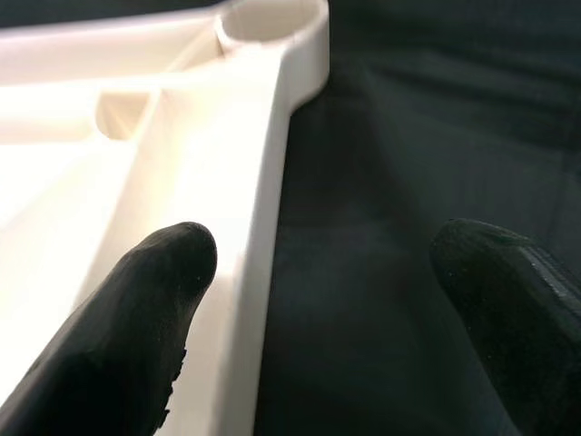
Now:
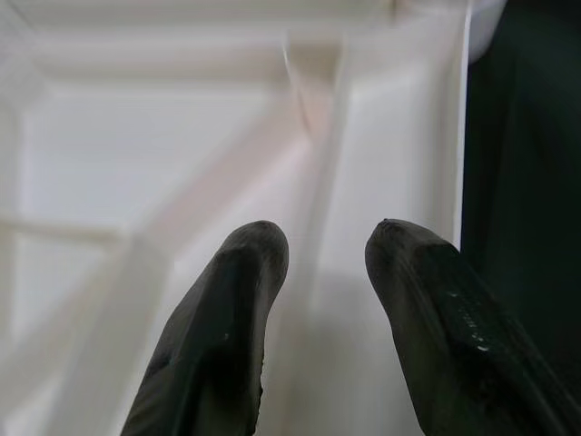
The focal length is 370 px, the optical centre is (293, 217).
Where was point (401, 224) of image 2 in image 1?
on the gripper
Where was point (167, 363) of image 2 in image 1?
on the gripper
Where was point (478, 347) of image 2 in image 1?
on the gripper
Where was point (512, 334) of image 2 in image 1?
on the gripper
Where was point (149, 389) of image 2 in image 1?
on the gripper
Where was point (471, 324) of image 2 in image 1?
on the gripper
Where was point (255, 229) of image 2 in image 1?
on the gripper
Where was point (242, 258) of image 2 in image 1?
on the gripper
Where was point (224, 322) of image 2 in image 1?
on the gripper
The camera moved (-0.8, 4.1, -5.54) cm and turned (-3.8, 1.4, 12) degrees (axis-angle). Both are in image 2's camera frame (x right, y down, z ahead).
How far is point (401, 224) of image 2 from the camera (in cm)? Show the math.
Match in image 1: it moves with the camera, so can't triangulate
Depth ≈ 8.9 cm
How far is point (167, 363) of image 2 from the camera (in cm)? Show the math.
Match in image 1: it moves with the camera, so can't triangulate
Depth ≈ 5.9 cm
